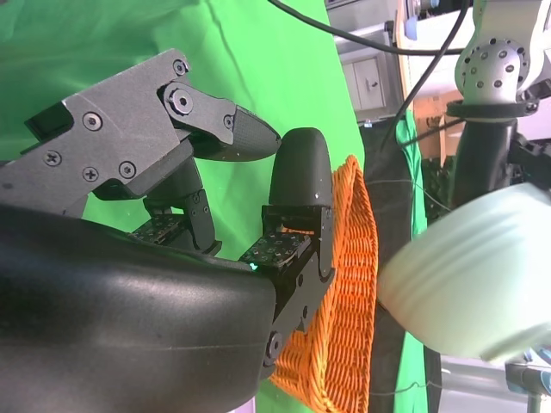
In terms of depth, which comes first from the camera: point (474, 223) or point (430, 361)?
Point (474, 223).
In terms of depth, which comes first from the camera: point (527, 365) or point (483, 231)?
Point (483, 231).
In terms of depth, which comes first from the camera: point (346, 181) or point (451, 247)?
Point (451, 247).
